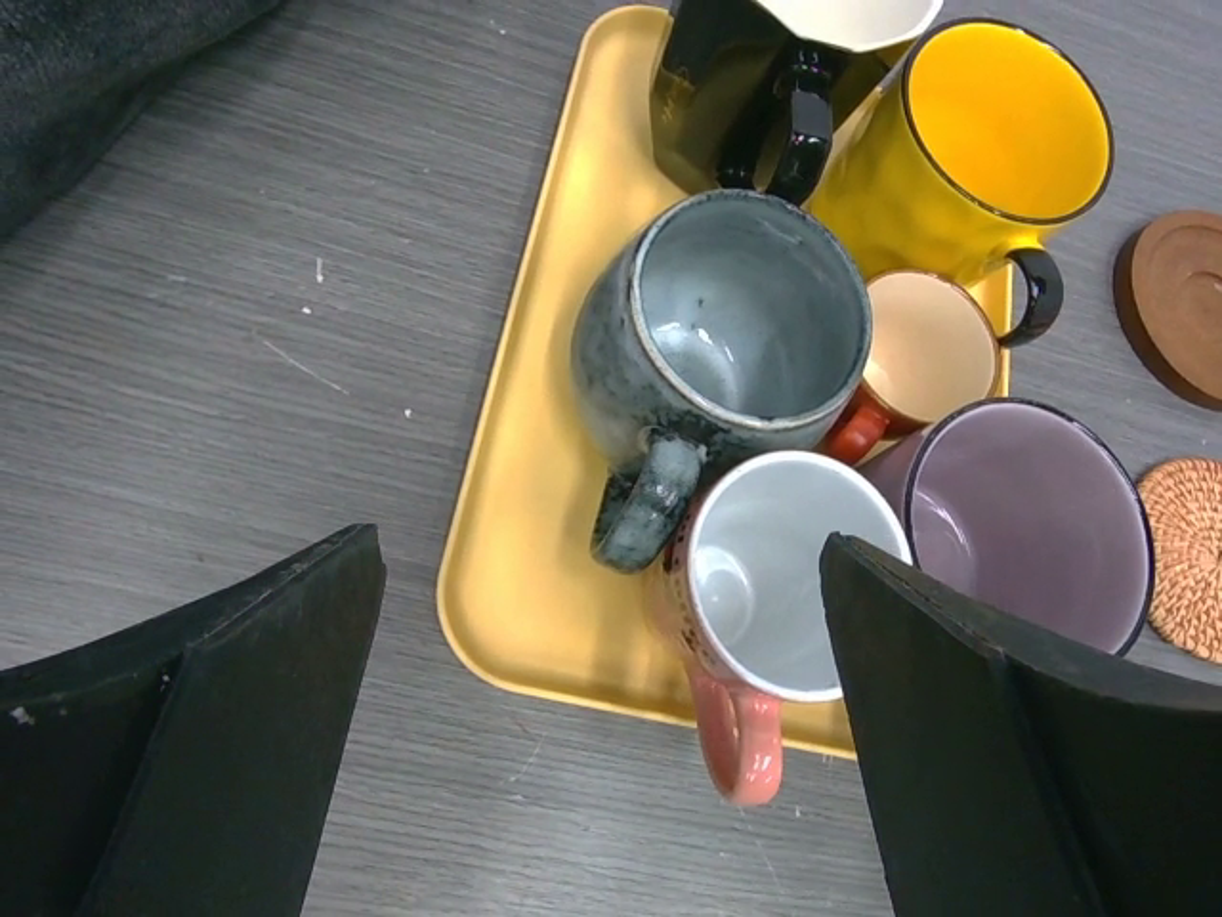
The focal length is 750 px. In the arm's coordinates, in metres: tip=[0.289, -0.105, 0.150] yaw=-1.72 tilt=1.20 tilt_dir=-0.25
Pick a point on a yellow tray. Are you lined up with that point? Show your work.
Yellow tray: pixel (548, 625)
Spot straight below the gripper: (511, 613)
Error right in the picture ≈ 0.014 m
Error up in the picture ≈ -0.004 m
Picture right, in the arm's axes = (cos(yaw), sin(yaw)) = (cos(-1.72), sin(-1.72)) = (-0.149, -0.989)
Picture up, in the arm's axes = (-sin(yaw), cos(yaw)) = (0.989, -0.149)
Move = error right × picture right + error up × picture up = 0.014 × (-0.149, -0.989) + (-0.004) × (0.989, -0.149) = (-0.006, -0.013) m
Target = tip + move = (0.289, -0.105) + (-0.006, -0.013) = (0.283, -0.118) m
Length of the move = √((-0.006)² + (-0.013)²) = 0.014 m
Lined up (within 0.02 m)? 0.014 < 0.02, so yes
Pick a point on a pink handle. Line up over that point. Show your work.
Pink handle: pixel (736, 715)
Spot straight below the gripper: (511, 613)
Error right in the picture ≈ 0.058 m
Error up in the picture ≈ -0.034 m
Picture right, in the arm's axes = (cos(yaw), sin(yaw)) = (cos(-1.72), sin(-1.72)) = (-0.149, -0.989)
Picture up, in the arm's axes = (-sin(yaw), cos(yaw)) = (0.989, -0.149)
Move = error right × picture right + error up × picture up = 0.058 × (-0.149, -0.989) + (-0.034) × (0.989, -0.149) = (-0.042, -0.052) m
Target = tip + move = (0.289, -0.105) + (-0.042, -0.052) = (0.247, -0.157) m
Length of the move = √((-0.042)² + (-0.052)²) = 0.067 m
Lined up already (within 0.02 m)? 0.067 ≥ 0.02, so no
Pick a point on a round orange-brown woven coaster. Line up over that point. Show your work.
Round orange-brown woven coaster: pixel (1180, 491)
Spot straight below the gripper: (511, 613)
Error right in the picture ≈ 0.311 m
Error up in the picture ≈ 0.064 m
Picture right, in the arm's axes = (cos(yaw), sin(yaw)) = (cos(-1.72), sin(-1.72)) = (-0.149, -0.989)
Picture up, in the arm's axes = (-sin(yaw), cos(yaw)) = (0.989, -0.149)
Move = error right × picture right + error up × picture up = 0.311 × (-0.149, -0.989) + 0.064 × (0.989, -0.149) = (0.017, -0.317) m
Target = tip + move = (0.289, -0.105) + (0.017, -0.317) = (0.306, -0.422) m
Length of the move = √(0.017² + (-0.317)²) = 0.317 m
Lined up already (within 0.02 m)? 0.317 ≥ 0.02, so no
